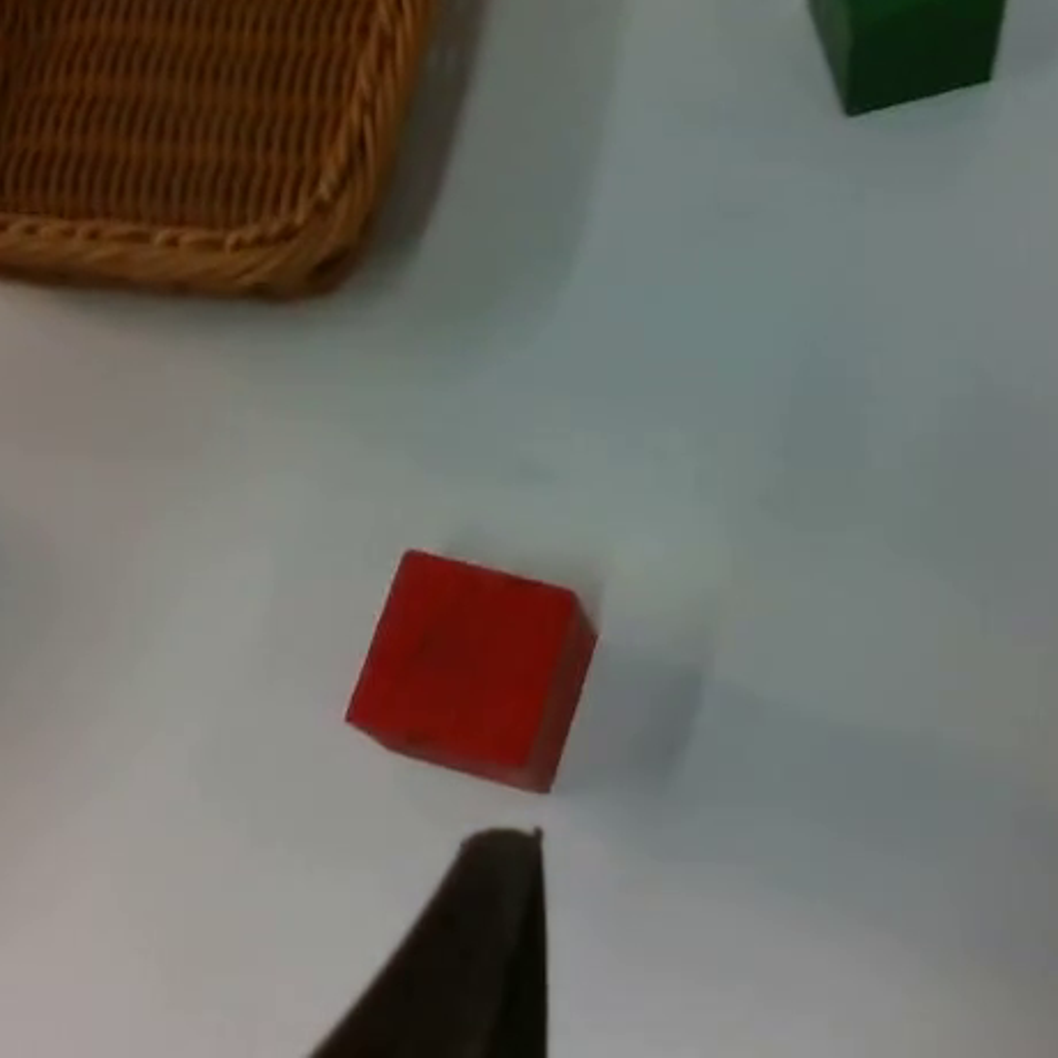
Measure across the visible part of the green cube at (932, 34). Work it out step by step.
Actual span ≈ 5.4 cm
Edges: (819, 34), (999, 34)
Span in the image = 999 − 819 = 180 px
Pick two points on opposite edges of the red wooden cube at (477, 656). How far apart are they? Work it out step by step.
Actual span ≈ 5.2 cm
Edges: (444, 764), (504, 573)
Span in the image = √((504 − 444)² + (764 − 573)²) = 200 px
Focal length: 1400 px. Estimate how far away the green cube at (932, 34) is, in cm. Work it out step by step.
Distance from the camera = focal length × actual span / span in the image = 1400 × 5.4 / 180 = 42.0 cm
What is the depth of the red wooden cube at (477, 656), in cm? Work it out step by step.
Distance from the camera = focal length × actual span / span in the image = 1400 × 5.2 / 200 = 36.4 cm
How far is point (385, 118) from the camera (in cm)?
40.8
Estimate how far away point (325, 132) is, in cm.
46.3
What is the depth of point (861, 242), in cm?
43.8
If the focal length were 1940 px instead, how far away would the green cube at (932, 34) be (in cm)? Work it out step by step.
Distance from the camera = focal length × actual span / span in the image = 1940 × 5.4 / 180 = 58.2 cm
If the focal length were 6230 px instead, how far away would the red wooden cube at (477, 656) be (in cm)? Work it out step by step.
Distance from the camera = focal length × actual span / span in the image = 6230 × 5.2 / 200 = 162.0 cm
